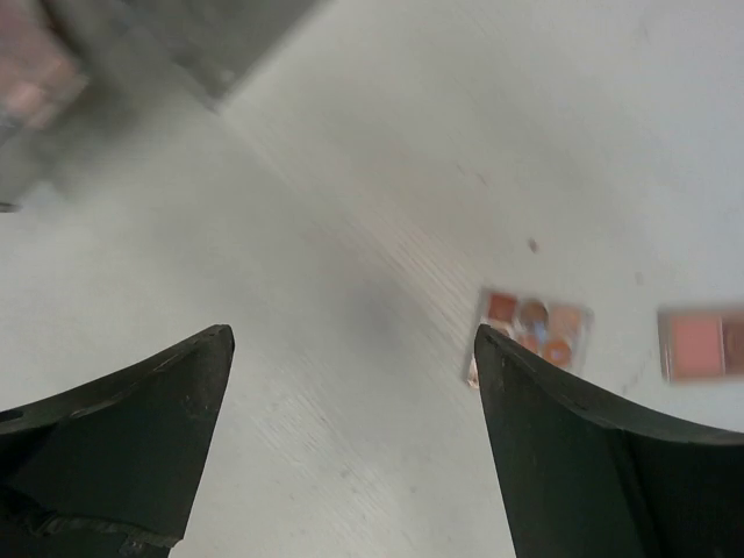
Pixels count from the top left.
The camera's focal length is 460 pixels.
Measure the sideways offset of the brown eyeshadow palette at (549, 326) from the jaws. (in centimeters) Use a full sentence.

To line the gripper up with the brown eyeshadow palette at (549, 326), it needs to move 11.7 centimeters to the right.

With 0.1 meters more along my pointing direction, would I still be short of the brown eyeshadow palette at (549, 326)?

No

